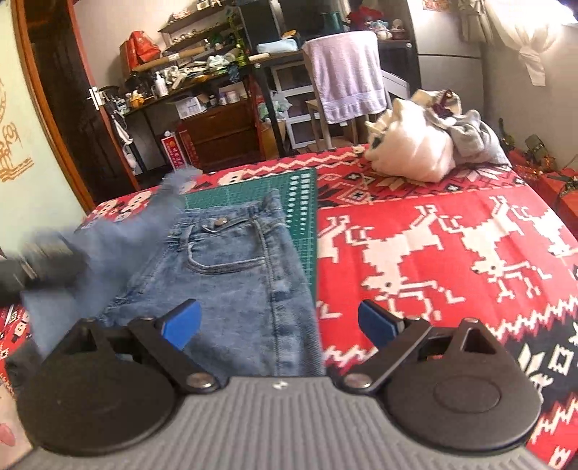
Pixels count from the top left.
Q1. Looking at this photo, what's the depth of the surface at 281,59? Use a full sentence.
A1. Relative to the camera, the surface at 281,59 sits at a depth of 1.310 metres.

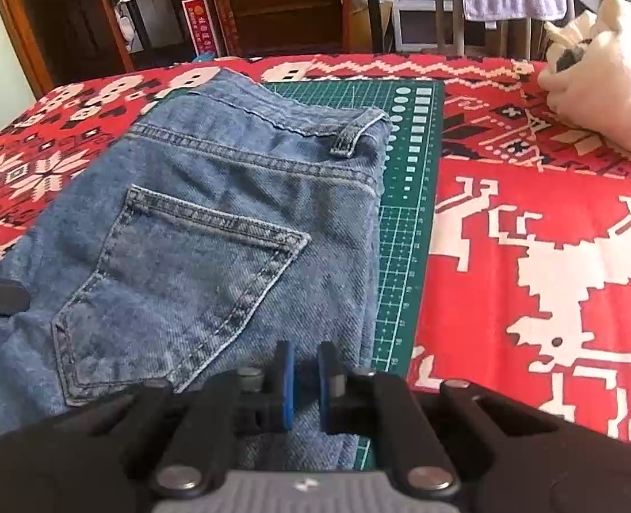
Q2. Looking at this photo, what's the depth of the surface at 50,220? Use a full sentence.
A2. Relative to the camera, the surface at 50,220 sits at a depth of 0.242 metres.

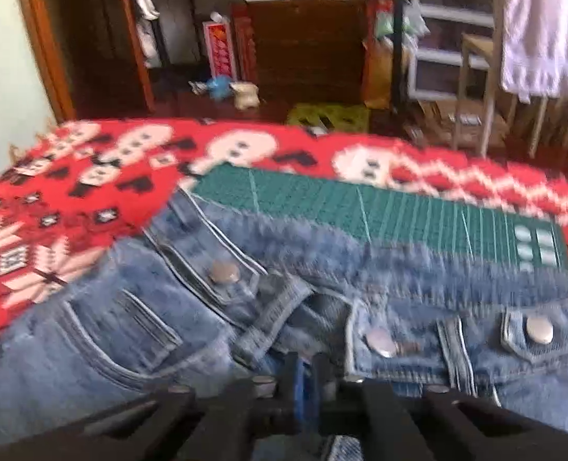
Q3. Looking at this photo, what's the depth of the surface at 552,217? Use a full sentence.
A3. Relative to the camera, the surface at 552,217 sits at a depth of 0.261 metres.

